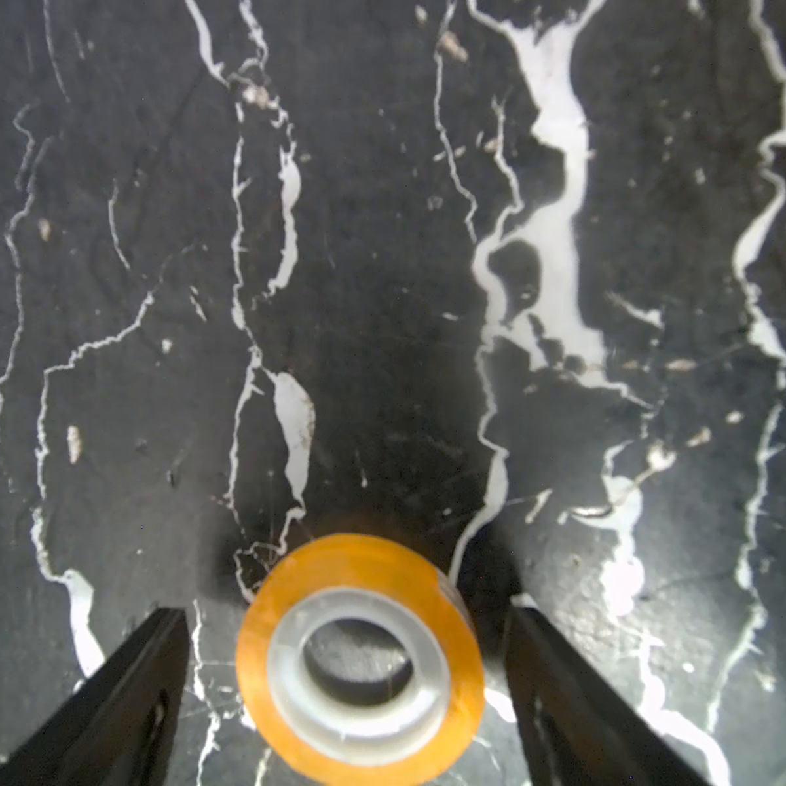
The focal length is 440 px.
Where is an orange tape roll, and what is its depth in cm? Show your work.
Position in the image: (420, 615)
Opposite edges: (236, 660), (481, 660)
Span in the image = 481 - 236 = 245 px
Real span ≈ 4.5 cm
Depth = focal length × real span / span in the image = 440 × 4.5 / 245 = 8.1 cm
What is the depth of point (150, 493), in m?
0.092
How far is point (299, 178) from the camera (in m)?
0.077
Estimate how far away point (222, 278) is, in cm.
8.2
